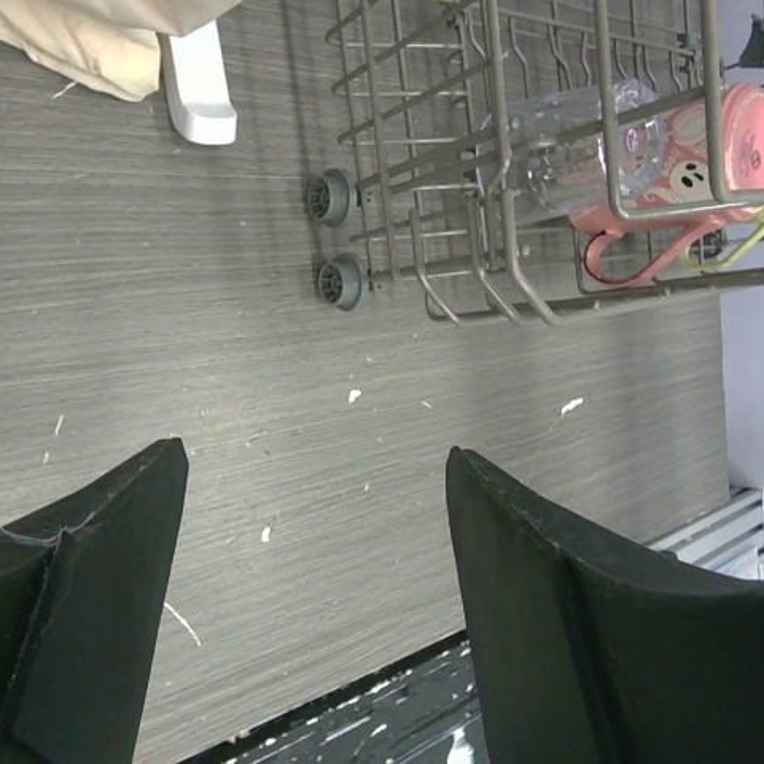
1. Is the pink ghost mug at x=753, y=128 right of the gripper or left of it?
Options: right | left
right
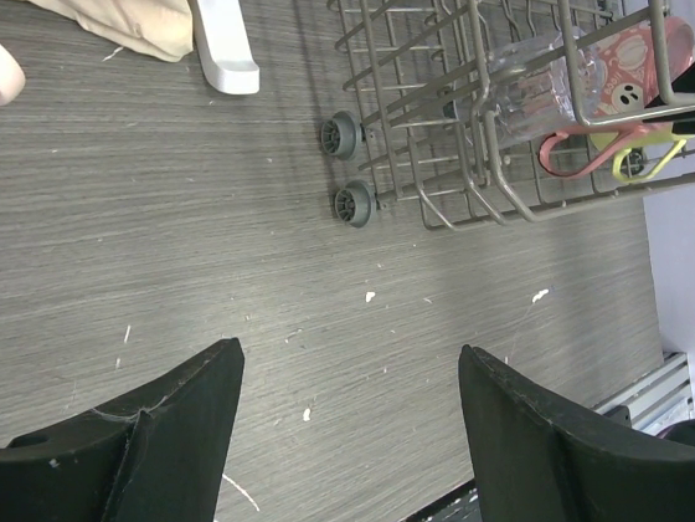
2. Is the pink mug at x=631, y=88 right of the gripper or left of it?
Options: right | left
right
